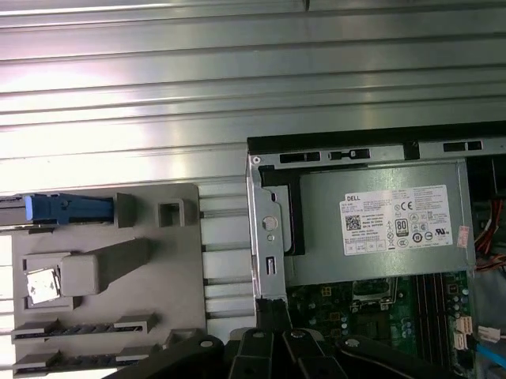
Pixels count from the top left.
Q1. How far should the white label near 379,225 move left/right, up/down and forward/back, in the camera's frame, to reach where the disk near 69,208 is? Give it in mm.
A1. left: 235; up: 10; forward: 32

Q2. Is the white label wider than a width of 86 mm?
A2. no

